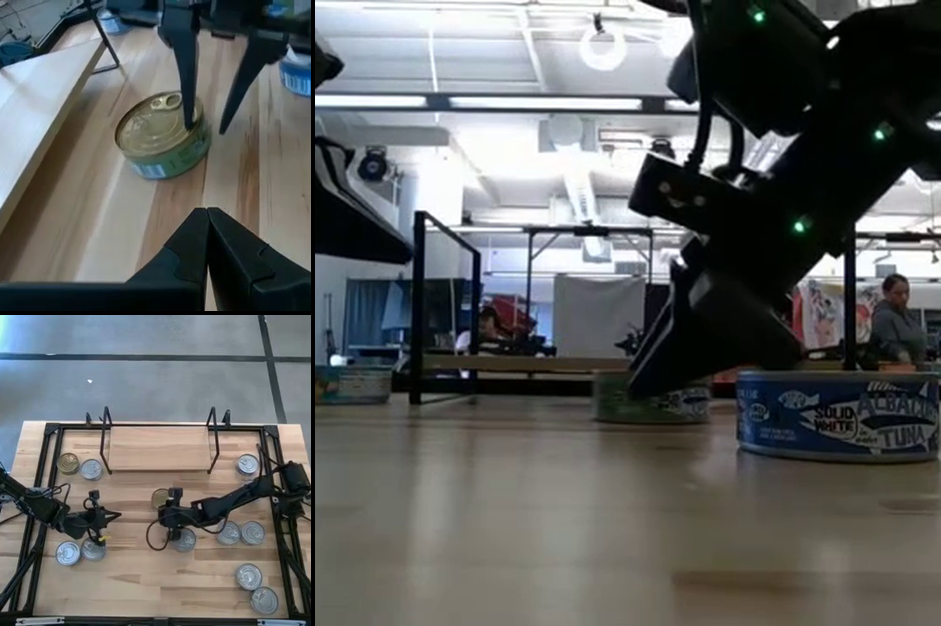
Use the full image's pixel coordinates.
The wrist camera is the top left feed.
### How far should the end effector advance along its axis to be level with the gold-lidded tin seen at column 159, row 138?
15.2 centimetres.

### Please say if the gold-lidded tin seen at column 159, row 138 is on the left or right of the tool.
Left.

